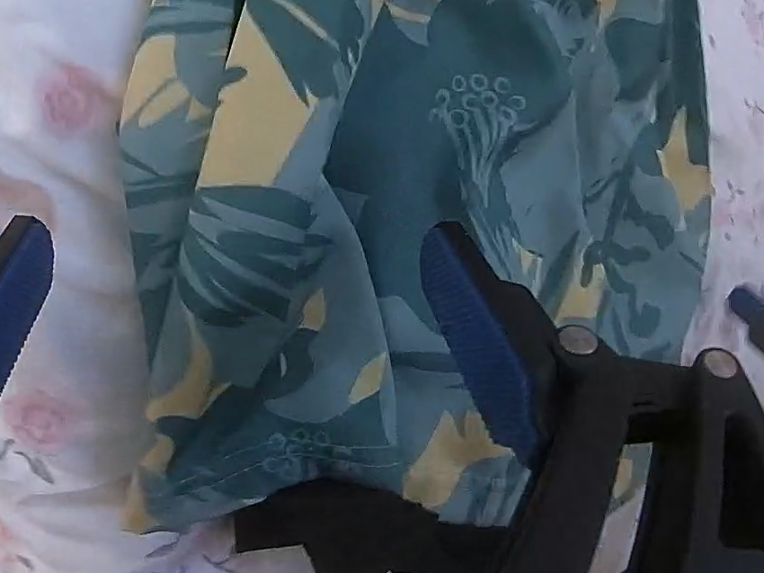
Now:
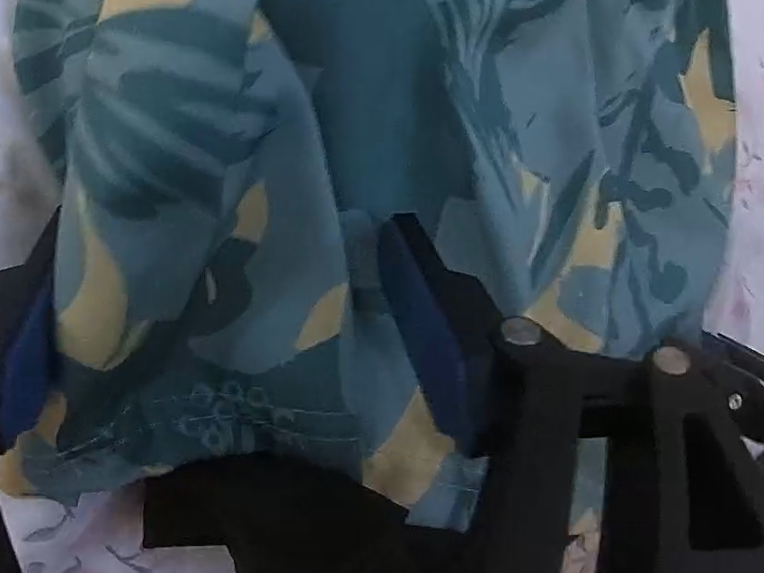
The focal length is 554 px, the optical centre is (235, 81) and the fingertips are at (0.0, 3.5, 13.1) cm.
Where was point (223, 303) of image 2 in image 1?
[292, 375]
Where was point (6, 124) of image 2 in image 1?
[126, 253]
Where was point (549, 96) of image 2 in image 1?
[543, 191]
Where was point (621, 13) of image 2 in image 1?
[607, 110]
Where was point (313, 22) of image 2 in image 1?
[358, 157]
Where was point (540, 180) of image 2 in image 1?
[535, 256]
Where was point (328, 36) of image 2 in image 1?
[370, 167]
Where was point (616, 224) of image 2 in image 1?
[599, 281]
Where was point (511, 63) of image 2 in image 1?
[513, 169]
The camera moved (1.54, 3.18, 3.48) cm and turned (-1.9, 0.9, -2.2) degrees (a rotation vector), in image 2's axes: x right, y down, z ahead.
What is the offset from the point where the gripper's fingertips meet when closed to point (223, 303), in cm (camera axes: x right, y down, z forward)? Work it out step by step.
Match in image 1: (292, 375)
Lens distortion: too large to triangulate
Depth ≈ 10.2 cm
Right of the camera ≈ -0.2 cm
Down from the camera ≈ 4.3 cm
Offset = (right, down, depth) - fingertips = (-0.2, 4.3, 10.2) - (0.0, 3.5, 13.1) = (-0.2, 0.8, -2.9) cm
Would the fingertips close on that exact spot? maybe
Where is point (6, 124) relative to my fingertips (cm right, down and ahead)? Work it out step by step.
Match in image 1: (126, 253)
Lens distortion: small
With the camera's turn undone = (126, 253) rotated by (1.9, -0.9, 2.2) degrees = (112, 229)
Disparity in x = 112 - 6 = 106 px
Pixels from centre = 112 - 235 = -123 px
Depth = (focal length * move right - pixels from centre * move ahead) / disparity = (554 * 1.54 - (-123) * 3.48) / 106 = (853.16 - (-428.04)) / 106 = 1281.2 / 106 = 12.1 cm
Right of the camera ≈ -5.3 cm
Down from the camera ≈ 1.0 cm
Offset = (right, down, depth) - fingertips = (-5.3, 1.0, 12.1) - (0.0, 3.5, 13.1) = (-5.3, -2.5, -1.0) cm
Would the fingertips close on that exact spot? no
